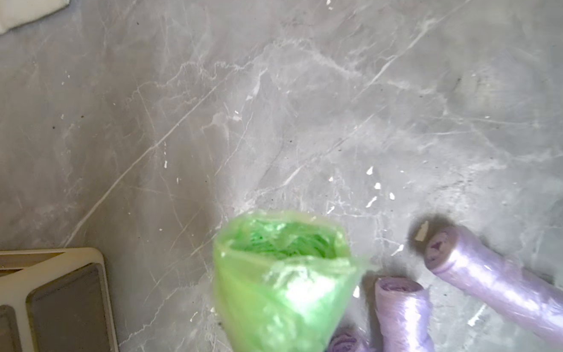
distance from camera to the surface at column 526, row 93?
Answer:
Looks like 209mm.
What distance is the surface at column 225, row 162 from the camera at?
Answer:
Roughly 242mm.
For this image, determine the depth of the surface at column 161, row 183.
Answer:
252mm.
